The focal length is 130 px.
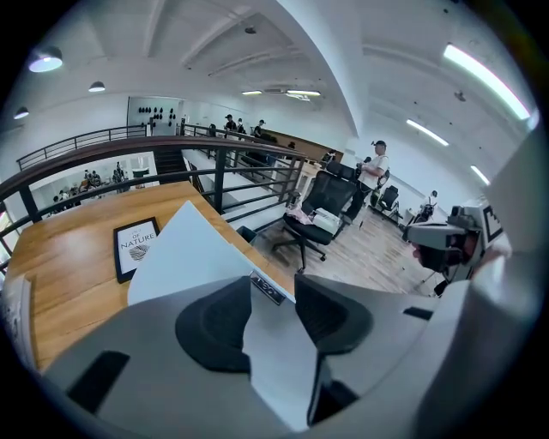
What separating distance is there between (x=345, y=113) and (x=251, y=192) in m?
2.705

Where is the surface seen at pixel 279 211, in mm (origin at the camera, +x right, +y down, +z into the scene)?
(119, -62, 2022)

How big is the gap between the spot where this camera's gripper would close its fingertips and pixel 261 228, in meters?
1.515

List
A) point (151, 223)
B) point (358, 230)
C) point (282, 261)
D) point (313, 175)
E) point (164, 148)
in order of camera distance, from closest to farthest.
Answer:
point (151, 223)
point (164, 148)
point (282, 261)
point (313, 175)
point (358, 230)

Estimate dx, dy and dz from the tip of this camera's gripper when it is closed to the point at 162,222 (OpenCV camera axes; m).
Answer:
(-0.388, -0.028, 0.262)

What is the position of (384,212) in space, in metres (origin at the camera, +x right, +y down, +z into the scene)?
(4.144, -0.110, 3.853)

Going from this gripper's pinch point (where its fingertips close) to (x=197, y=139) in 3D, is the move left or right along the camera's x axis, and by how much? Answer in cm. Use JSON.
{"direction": "left", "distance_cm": 46.0}

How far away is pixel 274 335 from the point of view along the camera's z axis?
194 millimetres

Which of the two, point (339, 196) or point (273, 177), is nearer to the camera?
point (339, 196)

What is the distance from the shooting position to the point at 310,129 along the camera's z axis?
464.7 centimetres

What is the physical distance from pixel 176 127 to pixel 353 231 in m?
8.241

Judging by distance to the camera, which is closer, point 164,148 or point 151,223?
point 151,223

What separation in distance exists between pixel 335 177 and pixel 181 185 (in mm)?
1564

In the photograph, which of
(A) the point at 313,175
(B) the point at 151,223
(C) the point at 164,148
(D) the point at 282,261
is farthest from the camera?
(A) the point at 313,175

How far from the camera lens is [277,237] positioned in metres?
1.608

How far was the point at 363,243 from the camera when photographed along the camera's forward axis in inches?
81.09

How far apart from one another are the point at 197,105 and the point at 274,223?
253.82 inches

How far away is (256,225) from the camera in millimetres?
1597

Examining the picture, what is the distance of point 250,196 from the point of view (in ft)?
7.535

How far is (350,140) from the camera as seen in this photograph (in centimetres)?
394.5

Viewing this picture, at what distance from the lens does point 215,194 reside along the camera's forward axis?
0.995m

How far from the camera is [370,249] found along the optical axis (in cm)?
194.6

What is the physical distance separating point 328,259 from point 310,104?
580.2 cm

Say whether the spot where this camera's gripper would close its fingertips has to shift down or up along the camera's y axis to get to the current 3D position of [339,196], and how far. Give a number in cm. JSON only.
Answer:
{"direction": "up", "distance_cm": 27.0}

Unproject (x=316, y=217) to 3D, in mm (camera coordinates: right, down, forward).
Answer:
(428, 20, 1204)

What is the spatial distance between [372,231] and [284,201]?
2309 millimetres

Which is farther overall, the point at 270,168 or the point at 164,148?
the point at 270,168
